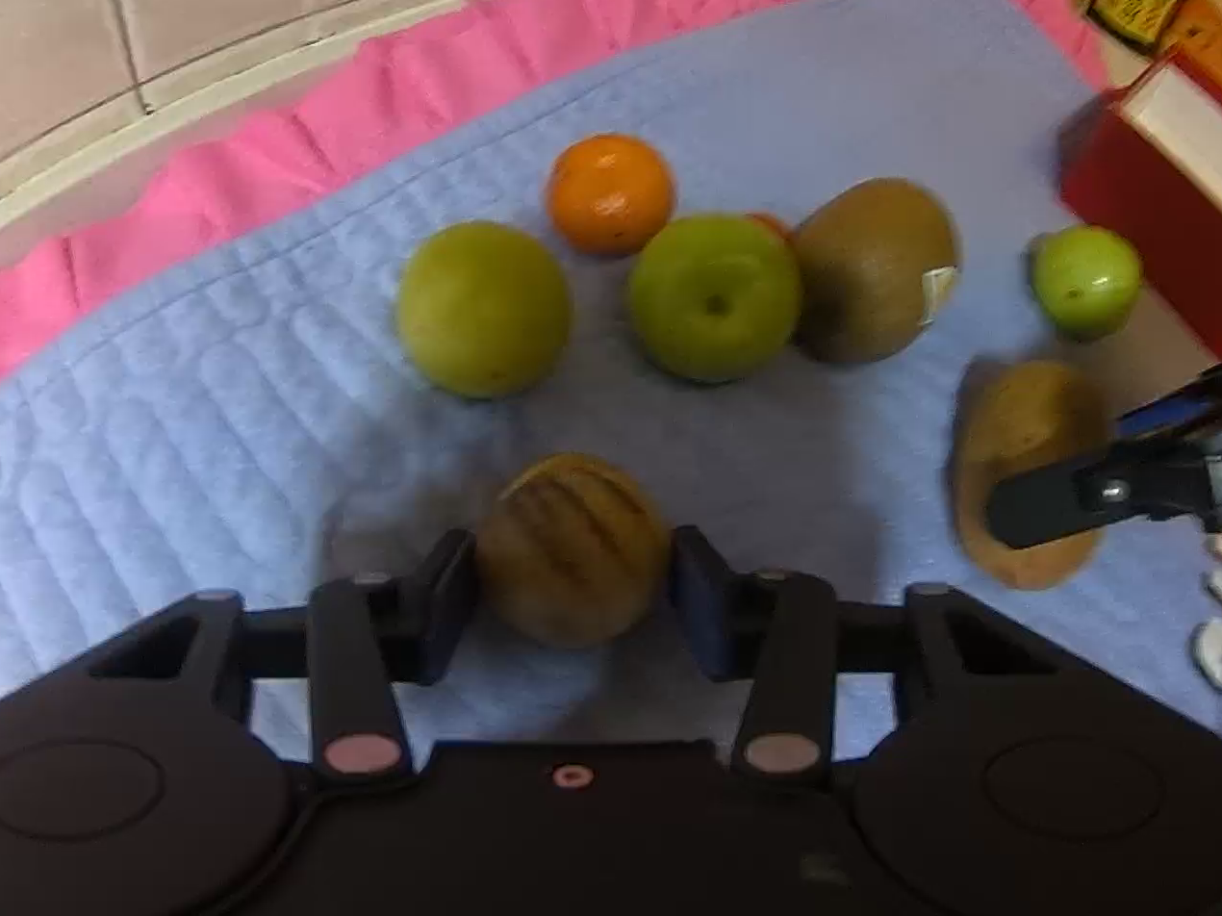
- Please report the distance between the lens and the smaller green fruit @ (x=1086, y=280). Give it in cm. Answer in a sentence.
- The distance from the camera to the smaller green fruit @ (x=1086, y=280) is 23.0cm.
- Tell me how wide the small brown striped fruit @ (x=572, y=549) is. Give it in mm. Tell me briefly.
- The small brown striped fruit @ (x=572, y=549) measures 37mm across.
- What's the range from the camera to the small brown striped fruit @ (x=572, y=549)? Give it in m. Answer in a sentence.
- From the viewpoint of this photo, the small brown striped fruit @ (x=572, y=549) is 0.128m away.
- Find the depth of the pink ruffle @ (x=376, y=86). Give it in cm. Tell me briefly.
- The pink ruffle @ (x=376, y=86) is at a depth of 24.7cm.
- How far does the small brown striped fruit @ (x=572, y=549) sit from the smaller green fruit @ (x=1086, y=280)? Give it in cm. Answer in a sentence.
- As the crow flies, the smaller green fruit @ (x=1086, y=280) to the small brown striped fruit @ (x=572, y=549) is 23.9cm.
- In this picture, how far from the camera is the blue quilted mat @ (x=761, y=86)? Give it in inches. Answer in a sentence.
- The blue quilted mat @ (x=761, y=86) has a depth from the camera of 12.2in.
